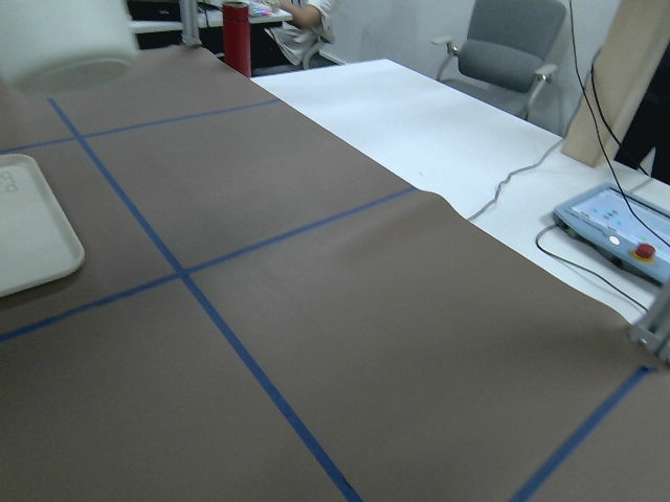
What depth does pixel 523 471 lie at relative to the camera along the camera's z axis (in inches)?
16.44

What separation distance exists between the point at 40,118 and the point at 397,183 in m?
0.636

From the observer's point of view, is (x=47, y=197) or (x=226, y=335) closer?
(x=226, y=335)

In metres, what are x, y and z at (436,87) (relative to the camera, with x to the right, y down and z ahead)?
(0.307, -0.500, 1.491)

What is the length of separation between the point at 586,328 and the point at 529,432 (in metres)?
0.179

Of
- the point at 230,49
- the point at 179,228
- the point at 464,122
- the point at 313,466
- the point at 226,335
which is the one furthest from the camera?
the point at 464,122

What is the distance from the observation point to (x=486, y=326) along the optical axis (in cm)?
55.1

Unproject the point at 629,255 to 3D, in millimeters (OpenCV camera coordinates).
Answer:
(500, 11, 824)

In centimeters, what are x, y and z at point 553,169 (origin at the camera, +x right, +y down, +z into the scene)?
(50.4, -18.5, 112.4)

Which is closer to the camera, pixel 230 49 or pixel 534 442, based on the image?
pixel 534 442

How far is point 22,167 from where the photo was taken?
716mm

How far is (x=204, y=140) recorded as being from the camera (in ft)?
2.766

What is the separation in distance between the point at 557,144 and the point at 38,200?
1129mm

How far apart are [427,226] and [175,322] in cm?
37.3

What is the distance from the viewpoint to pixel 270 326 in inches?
20.42

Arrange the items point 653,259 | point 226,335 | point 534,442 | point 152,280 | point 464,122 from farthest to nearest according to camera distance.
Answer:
1. point 464,122
2. point 653,259
3. point 152,280
4. point 226,335
5. point 534,442

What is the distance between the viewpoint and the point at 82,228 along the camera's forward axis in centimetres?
61.9

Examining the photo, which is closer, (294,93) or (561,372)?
(561,372)

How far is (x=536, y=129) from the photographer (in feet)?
4.305

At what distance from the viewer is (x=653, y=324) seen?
0.525 metres

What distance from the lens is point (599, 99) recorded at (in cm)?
109.7

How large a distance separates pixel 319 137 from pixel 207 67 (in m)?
0.422

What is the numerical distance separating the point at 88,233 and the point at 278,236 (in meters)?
0.240
